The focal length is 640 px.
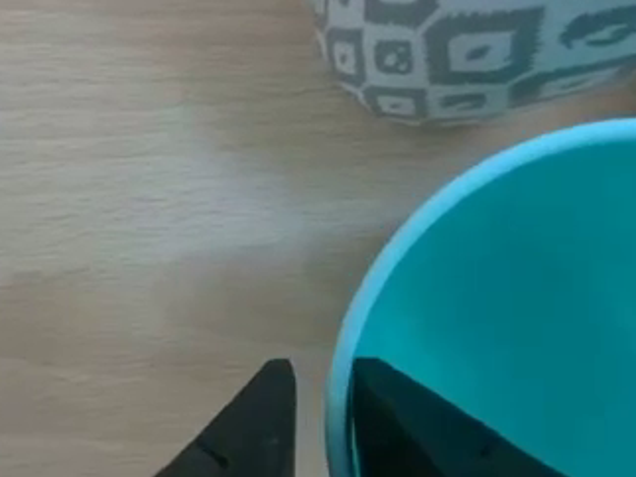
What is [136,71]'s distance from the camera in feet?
0.56

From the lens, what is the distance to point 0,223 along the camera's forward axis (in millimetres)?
156

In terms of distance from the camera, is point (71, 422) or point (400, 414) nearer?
point (400, 414)

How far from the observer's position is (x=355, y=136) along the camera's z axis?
187 mm

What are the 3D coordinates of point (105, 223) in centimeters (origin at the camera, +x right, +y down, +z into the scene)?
(-5.6, -0.4, 16.3)

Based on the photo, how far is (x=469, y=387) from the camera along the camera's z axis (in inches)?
5.68

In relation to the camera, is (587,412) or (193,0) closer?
(587,412)

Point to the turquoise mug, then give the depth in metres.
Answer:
(613,308), 0.133 metres

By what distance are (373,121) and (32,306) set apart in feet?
0.35

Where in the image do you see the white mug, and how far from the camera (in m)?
[495,12], 0.109 m

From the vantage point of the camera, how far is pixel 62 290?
0.16 meters

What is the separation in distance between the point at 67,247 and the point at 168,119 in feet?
0.14

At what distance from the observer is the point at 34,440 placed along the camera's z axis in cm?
15.2

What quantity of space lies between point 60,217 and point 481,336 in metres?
0.11

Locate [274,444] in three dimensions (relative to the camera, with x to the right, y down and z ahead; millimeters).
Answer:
(-5, 24, 72)

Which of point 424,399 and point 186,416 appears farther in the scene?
point 186,416

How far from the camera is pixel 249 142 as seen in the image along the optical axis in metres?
0.18

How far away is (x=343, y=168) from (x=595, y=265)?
7.7cm

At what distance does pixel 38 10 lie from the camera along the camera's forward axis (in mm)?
165
